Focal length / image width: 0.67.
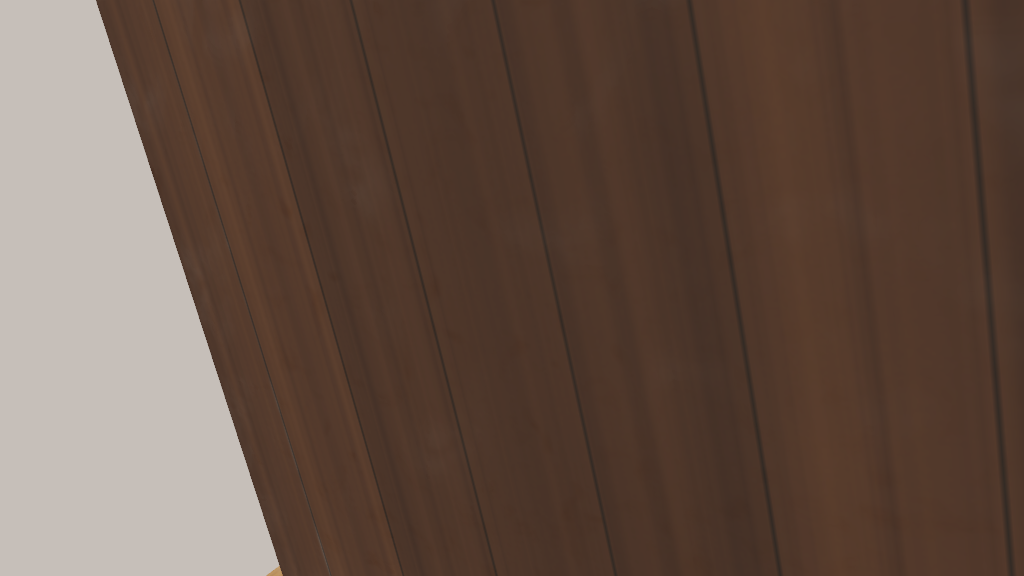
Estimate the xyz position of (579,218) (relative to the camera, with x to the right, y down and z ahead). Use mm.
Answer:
(43, -44, 438)

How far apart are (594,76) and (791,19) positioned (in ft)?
0.36

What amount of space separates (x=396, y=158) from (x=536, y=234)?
0.422 feet

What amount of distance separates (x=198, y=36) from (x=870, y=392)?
1.921ft

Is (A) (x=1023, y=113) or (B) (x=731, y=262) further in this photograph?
(B) (x=731, y=262)

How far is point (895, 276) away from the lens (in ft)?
1.13

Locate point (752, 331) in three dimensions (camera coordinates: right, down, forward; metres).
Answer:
(0.138, 0.025, 0.396)

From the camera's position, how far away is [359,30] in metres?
0.49

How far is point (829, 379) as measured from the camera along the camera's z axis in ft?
1.24

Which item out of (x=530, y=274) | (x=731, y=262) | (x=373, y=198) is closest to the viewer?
(x=731, y=262)

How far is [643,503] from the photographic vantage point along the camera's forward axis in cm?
47.6

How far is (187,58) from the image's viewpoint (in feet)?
2.02

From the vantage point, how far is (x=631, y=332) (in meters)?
0.44

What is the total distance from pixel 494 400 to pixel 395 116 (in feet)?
0.73

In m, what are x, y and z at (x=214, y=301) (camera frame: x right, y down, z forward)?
(-0.306, 0.014, 0.710)

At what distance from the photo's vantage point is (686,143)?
0.39 metres

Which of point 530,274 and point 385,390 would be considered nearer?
point 530,274

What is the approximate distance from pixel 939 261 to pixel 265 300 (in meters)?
0.55

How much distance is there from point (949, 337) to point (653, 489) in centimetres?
20.8

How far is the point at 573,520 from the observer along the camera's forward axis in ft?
1.70

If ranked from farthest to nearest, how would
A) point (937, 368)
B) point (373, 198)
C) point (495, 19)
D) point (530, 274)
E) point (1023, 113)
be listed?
point (373, 198) → point (530, 274) → point (495, 19) → point (937, 368) → point (1023, 113)

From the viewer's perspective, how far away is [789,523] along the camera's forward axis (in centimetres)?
41.8

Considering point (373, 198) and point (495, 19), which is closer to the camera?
point (495, 19)
